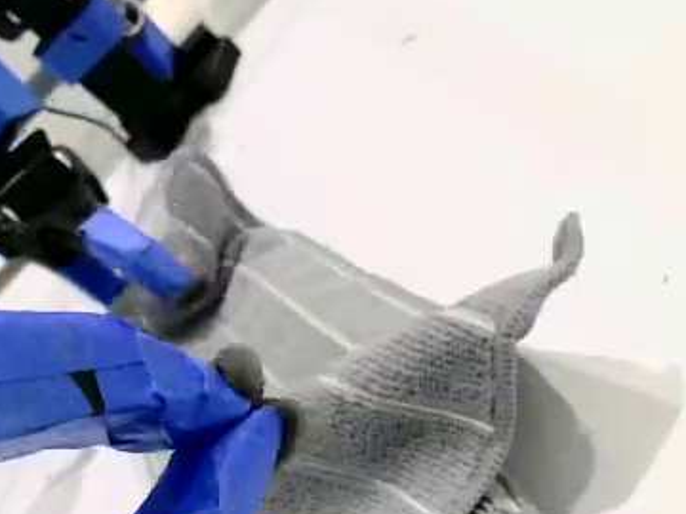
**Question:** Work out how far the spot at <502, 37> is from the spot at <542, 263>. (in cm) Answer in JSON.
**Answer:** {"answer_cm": 13.7}

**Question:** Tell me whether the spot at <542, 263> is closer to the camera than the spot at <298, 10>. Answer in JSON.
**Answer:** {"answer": true}

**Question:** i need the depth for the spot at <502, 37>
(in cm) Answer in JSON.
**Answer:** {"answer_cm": 35.3}

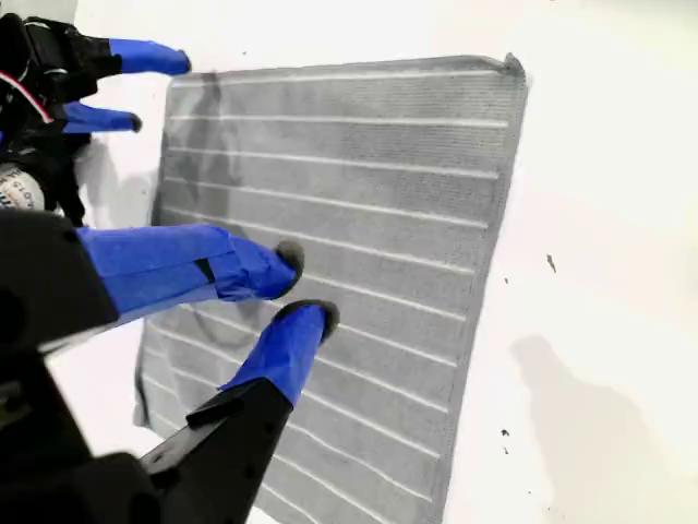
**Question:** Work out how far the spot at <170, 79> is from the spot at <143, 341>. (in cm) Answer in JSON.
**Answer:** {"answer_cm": 21.8}

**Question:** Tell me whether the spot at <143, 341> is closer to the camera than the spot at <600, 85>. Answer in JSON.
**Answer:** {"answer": false}

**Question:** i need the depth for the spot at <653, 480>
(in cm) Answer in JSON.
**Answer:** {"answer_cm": 19.9}

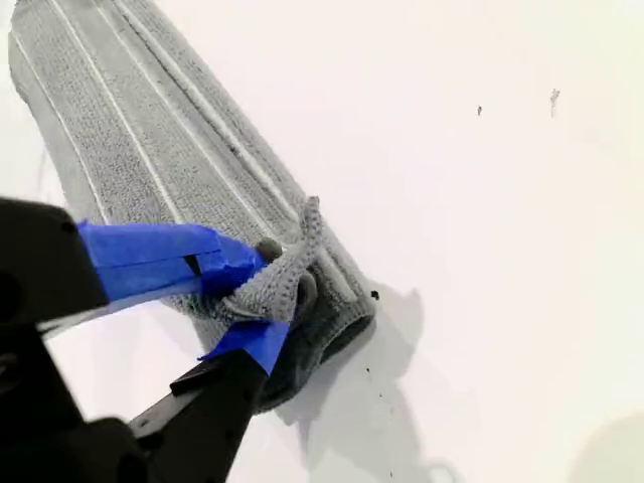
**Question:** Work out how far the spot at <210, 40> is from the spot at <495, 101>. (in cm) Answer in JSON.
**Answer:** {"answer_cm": 13.4}

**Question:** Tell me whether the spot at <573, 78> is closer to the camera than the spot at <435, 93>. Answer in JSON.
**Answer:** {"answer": true}

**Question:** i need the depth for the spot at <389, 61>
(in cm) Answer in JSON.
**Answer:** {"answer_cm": 16.2}

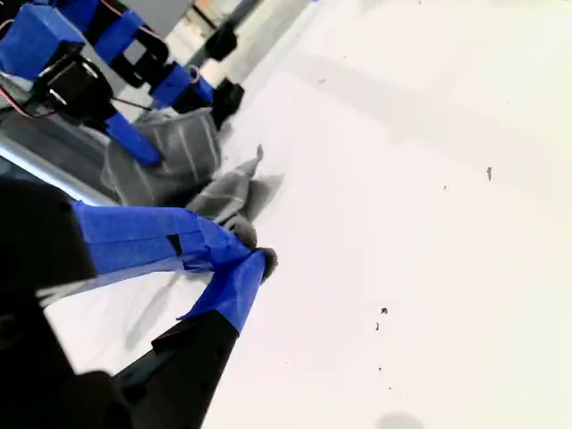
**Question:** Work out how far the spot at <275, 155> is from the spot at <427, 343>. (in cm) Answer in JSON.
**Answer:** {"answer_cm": 25.1}

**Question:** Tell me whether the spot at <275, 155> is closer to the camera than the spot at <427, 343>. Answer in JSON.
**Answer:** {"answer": false}

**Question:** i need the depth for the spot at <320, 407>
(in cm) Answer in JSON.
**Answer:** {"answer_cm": 19.7}

